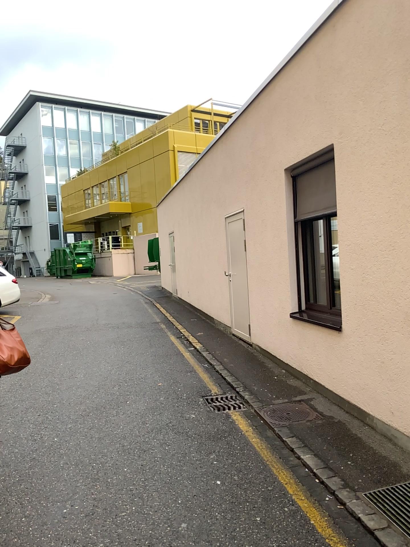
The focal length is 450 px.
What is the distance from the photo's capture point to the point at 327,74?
4203 millimetres

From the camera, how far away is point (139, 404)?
4781mm

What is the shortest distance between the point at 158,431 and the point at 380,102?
3263 millimetres

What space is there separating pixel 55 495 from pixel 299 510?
5.17 feet

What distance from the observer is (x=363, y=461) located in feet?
10.8

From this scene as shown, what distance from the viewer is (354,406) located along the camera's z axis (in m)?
4.15

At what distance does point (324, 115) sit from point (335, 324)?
1.98 m

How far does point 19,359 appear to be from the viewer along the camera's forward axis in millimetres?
3273

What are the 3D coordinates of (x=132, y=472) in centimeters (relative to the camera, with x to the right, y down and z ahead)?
(-52, 148, 327)

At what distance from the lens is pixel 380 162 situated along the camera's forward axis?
11.4 ft

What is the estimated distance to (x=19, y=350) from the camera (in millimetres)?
3293

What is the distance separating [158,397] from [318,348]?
181 cm

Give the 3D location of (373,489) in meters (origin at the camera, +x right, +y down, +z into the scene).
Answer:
(1.09, 1.43, 2.93)

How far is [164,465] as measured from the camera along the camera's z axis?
3375 millimetres

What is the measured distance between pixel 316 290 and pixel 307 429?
1.54 metres

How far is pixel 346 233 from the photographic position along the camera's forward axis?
13.2 feet

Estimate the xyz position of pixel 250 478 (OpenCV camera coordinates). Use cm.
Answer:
(32, 147, 317)

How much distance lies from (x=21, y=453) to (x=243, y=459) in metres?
1.77

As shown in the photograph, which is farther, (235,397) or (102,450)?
(235,397)
